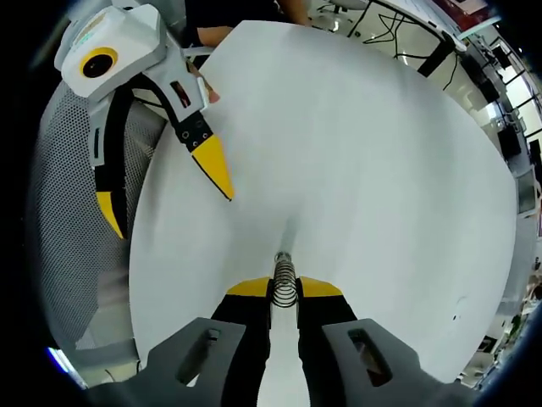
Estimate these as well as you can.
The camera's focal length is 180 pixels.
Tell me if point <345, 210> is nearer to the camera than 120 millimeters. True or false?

False

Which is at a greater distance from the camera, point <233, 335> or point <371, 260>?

Point <371, 260>

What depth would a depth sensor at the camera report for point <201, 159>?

114 millimeters

